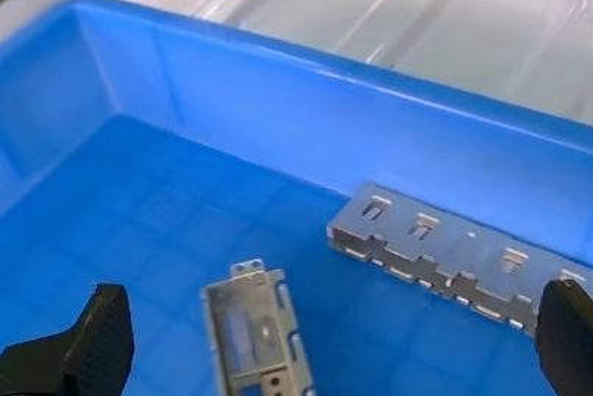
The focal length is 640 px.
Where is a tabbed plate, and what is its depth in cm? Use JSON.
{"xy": [467, 267], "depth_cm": 26.7}
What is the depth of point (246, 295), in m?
0.271
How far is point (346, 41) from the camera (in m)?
0.429
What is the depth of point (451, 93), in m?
0.259
